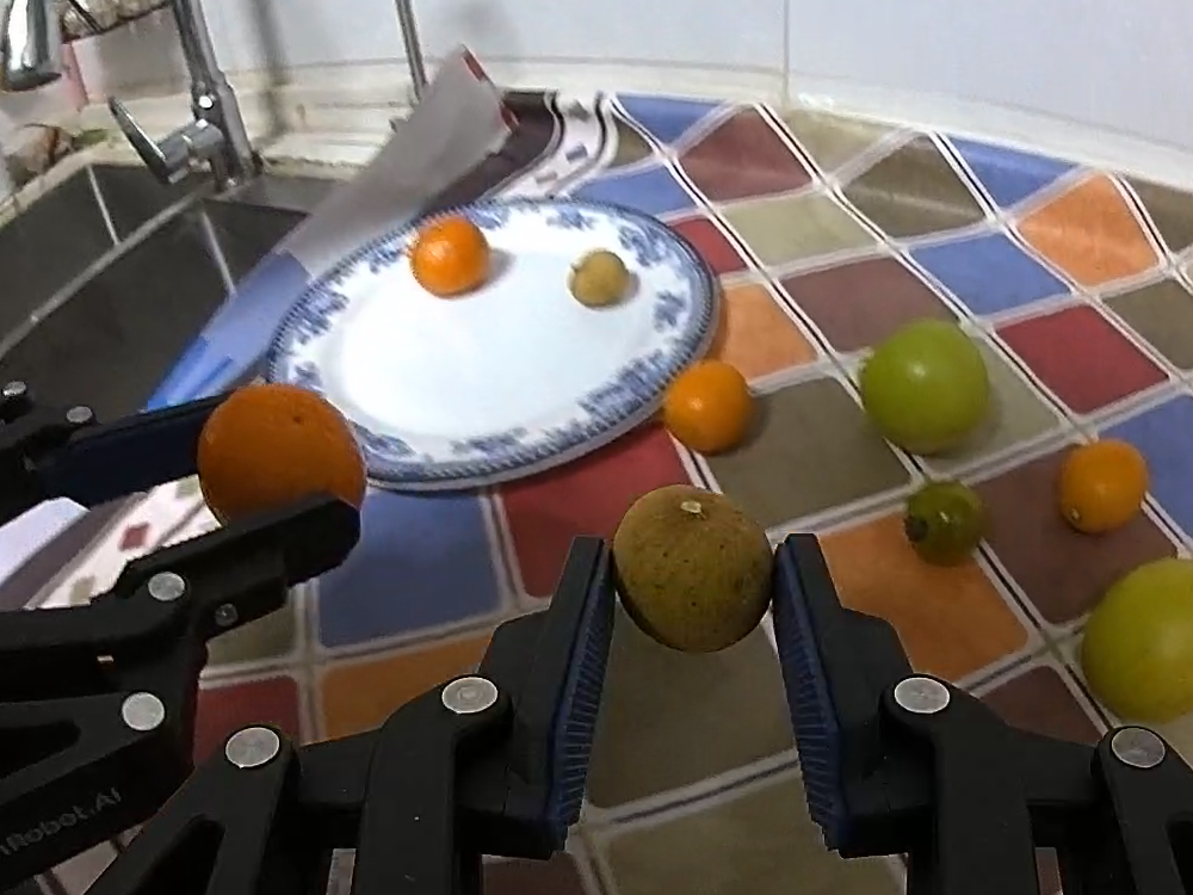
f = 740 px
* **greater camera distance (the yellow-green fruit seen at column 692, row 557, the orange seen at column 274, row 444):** orange
